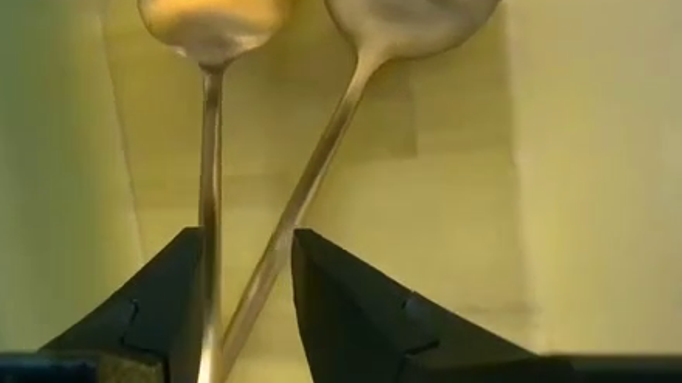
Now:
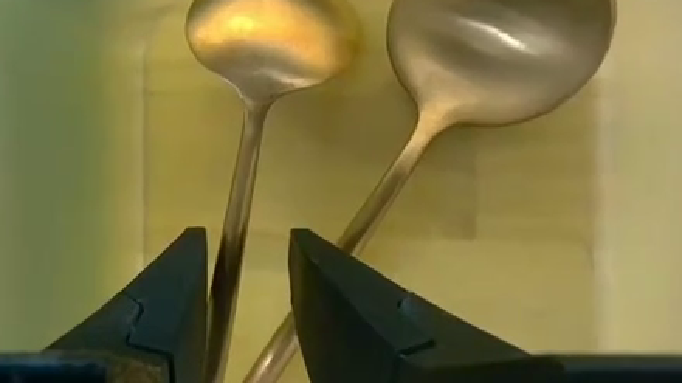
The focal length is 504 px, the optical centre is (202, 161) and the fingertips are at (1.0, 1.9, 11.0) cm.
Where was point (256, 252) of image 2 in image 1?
[231, 193]
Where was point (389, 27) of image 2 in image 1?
out of view
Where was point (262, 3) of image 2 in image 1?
out of view
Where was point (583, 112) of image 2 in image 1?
[494, 34]
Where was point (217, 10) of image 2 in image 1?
out of view
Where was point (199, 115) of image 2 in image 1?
[164, 78]
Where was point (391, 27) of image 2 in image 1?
out of view
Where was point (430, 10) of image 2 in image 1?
out of view
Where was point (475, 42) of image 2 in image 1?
out of view
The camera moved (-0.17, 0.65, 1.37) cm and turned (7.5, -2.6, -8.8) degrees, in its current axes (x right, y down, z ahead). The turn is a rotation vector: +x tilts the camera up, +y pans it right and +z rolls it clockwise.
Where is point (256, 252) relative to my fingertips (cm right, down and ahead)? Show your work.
In image 1: (231, 193)
Lens distortion: small
With the camera's turn undone = (231, 193) rotated by (-7.5, 2.6, 8.8) degrees = (244, 266)
Shift in y = 266 − 252 = 14 px
Pixels from centre = 266 − 161 = 105 px
Depth = (focal length × move down − pixels from centre × move ahead) ÷ shift = (504 × 0.65 − 105 × 1.37) ÷ 14 = (327.6 − 143.85) ÷ 14 = 183.75 ÷ 14 = 13.1 cm
Right of the camera = (x − centre x) × depth ÷ focal length = (256 − 202) × 13.1 ÷ 504 = 1.4 cm
Down from the camera = (y − centre y) × depth ÷ focal length = (252 − 161) × 13.1 ÷ 504 = 2.4 cm
From the fingertips = (right, down, depth) − fingertips = (1.4, 2.4, 13.1) − (1.0, 1.9, 11.0) = (0.4, 0.5, 2.1) cm
Between the fingers? no
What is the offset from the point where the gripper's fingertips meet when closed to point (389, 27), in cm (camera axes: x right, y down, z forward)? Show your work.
In image 1: out of view, so can't triangulate
Estimated depth ≈ 10.4 cm
Right of the camera = (x − centre x) × depth ÷ focal length = (389 − 202) × 10.4 ÷ 504 = 3.9 cm
Down from the camera = (y − centre y) × depth ÷ focal length = (27 − 161) × 10.4 ÷ 504 = -2.8 cm
From the fingertips = (right, down, depth) − fingertips = (3.9, -2.8, 10.4) − (1.0, 1.9, 11.0) = (2.9, -4.7, -0.6) cm
Between the fingers? no
